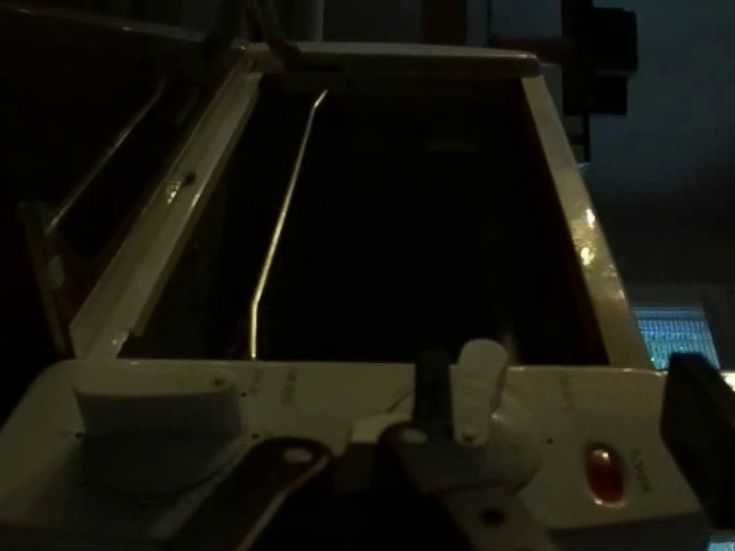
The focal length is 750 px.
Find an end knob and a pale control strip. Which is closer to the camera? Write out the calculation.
End knob: at (156, 409), depth ~ 17.7 cm
Pale control strip: at (318, 394), depth ~ 20.1 cm
Comparison: 17.7 < 20.1
Closer: end knob
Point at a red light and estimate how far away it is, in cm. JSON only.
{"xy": [605, 476], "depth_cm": 18.2}
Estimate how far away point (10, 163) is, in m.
0.230
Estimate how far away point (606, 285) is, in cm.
26.5
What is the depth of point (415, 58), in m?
0.446
